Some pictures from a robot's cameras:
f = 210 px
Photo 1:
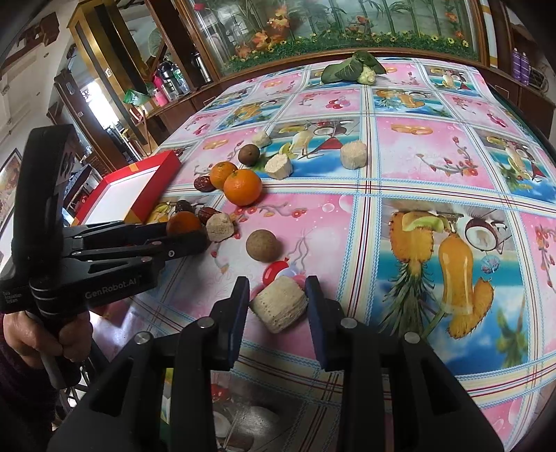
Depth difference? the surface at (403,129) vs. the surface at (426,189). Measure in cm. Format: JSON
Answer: {"answer_cm": 5.7}
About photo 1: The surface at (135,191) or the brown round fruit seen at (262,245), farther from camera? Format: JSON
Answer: {"answer": "surface at (135,191)"}
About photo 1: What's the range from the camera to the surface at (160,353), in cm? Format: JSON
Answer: {"answer_cm": 6.0}
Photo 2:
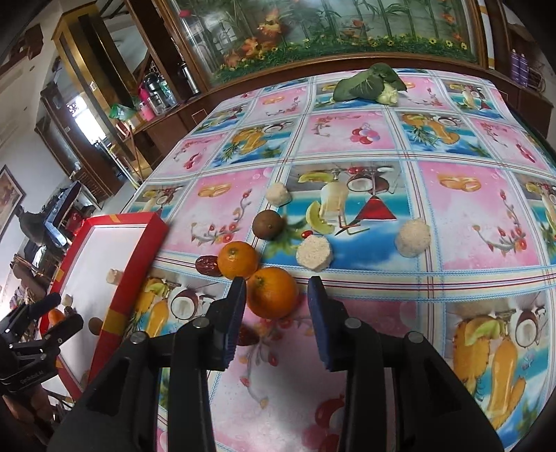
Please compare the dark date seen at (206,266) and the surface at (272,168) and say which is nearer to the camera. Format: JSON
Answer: {"answer": "dark date seen at (206,266)"}
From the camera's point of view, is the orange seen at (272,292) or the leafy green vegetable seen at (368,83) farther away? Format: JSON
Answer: {"answer": "leafy green vegetable"}
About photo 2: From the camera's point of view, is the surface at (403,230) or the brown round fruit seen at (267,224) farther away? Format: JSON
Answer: {"answer": "brown round fruit seen at (267,224)"}
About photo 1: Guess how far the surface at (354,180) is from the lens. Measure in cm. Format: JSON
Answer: {"answer_cm": 17.4}
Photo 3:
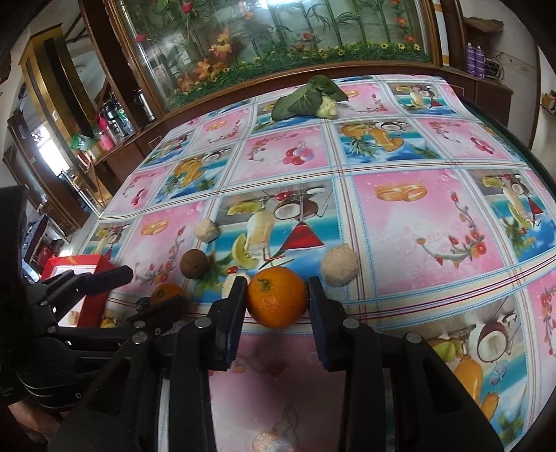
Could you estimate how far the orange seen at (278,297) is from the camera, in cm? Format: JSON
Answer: {"answer_cm": 10.1}
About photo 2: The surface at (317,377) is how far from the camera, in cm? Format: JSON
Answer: {"answer_cm": 10.6}
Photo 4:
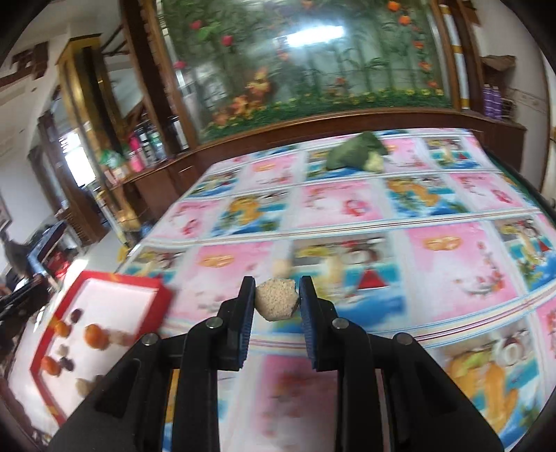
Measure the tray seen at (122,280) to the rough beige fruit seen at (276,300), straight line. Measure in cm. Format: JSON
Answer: {"answer_cm": 28.1}
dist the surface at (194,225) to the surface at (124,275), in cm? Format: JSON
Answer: {"answer_cm": 16.7}
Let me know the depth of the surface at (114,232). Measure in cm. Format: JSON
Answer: {"answer_cm": 275.2}
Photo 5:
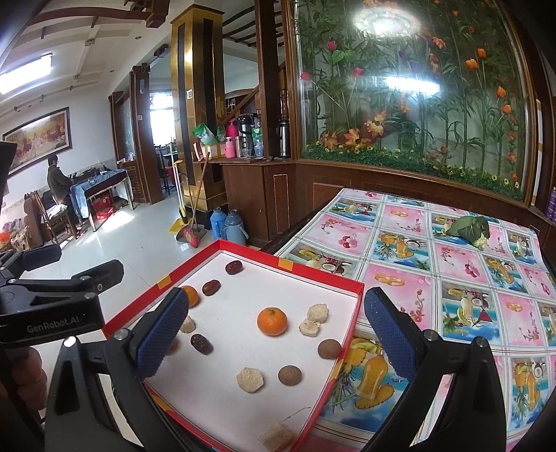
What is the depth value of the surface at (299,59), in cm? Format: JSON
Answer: {"answer_cm": 118.4}
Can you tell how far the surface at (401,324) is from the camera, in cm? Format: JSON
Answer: {"answer_cm": 7.1}
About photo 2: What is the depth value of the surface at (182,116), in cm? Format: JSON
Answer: {"answer_cm": 122.0}
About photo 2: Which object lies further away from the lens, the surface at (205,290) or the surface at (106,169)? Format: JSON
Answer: {"answer": "surface at (106,169)"}
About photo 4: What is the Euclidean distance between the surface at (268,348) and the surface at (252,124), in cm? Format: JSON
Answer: {"answer_cm": 130.6}
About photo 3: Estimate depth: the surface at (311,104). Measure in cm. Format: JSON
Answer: {"answer_cm": 30.8}
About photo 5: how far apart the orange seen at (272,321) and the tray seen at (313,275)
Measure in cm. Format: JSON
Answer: {"answer_cm": 11.0}
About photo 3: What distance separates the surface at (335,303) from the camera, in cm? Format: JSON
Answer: {"answer_cm": 9.3}
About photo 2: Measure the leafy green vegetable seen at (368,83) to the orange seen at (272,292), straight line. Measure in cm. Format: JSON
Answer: {"answer_cm": 36.2}
